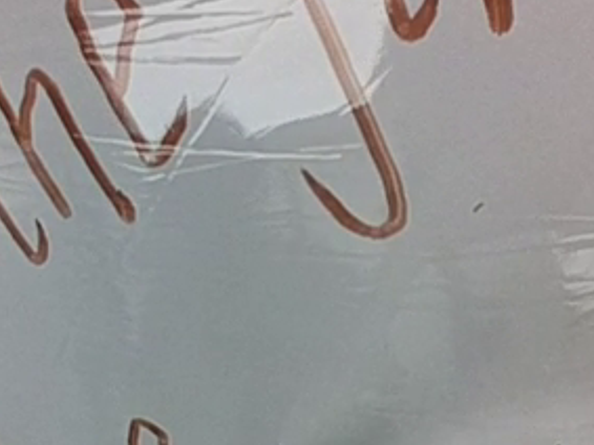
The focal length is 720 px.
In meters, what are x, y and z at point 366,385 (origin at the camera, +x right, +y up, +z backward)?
(0.013, -0.031, -0.135)

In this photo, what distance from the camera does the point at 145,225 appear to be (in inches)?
5.19

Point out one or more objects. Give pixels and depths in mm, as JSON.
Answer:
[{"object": "whiteboard", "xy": [540, 336], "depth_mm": 118}]

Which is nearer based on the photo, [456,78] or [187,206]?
[456,78]

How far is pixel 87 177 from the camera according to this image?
0.131 metres

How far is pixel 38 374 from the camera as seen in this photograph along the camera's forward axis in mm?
164

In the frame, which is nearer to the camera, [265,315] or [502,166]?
[502,166]

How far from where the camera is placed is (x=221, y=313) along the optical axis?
13.7cm

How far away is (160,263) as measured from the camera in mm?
135

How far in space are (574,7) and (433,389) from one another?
0.073 m

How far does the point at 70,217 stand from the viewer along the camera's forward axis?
13.6 centimetres

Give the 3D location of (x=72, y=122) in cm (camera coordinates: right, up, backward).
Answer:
(-4.0, 1.9, -12.6)

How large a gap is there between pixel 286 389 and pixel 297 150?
5.2 centimetres

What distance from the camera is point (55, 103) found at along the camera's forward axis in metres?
0.125

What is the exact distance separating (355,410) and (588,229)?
59mm

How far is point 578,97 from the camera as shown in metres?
0.098

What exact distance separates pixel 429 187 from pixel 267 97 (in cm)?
2.9
